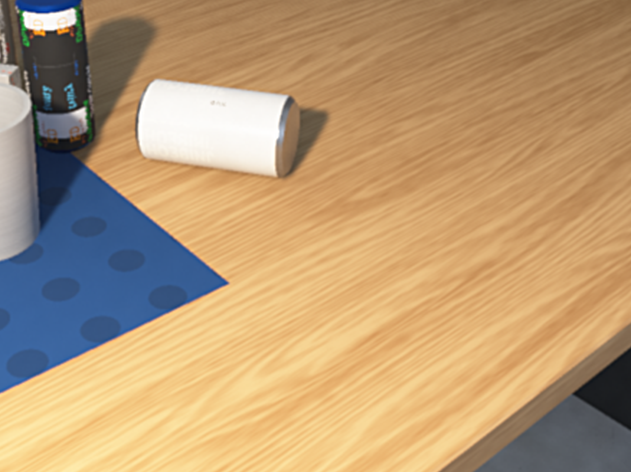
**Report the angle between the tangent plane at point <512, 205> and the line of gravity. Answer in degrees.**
90

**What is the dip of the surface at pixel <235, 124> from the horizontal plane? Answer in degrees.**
51

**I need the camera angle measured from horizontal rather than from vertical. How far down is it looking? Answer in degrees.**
36

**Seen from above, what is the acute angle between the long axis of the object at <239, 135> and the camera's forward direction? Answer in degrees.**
78

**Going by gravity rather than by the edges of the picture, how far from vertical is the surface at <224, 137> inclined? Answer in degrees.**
19

